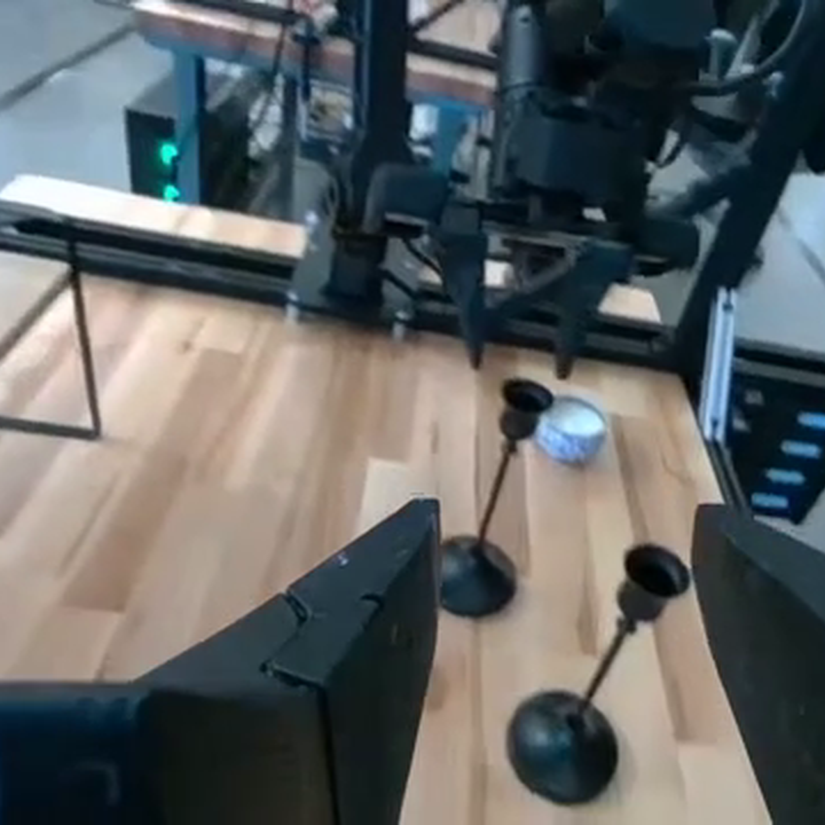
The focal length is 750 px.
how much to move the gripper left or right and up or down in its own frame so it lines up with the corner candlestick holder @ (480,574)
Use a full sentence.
The sideways and vertical offset from the gripper's axis to the corner candlestick holder @ (480,574) is 2.7 cm to the left and 22.6 cm down.

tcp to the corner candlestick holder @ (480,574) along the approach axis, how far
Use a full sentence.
The corner candlestick holder @ (480,574) lies ahead of the gripper tips, along the gripper axis, by 36.0 cm.

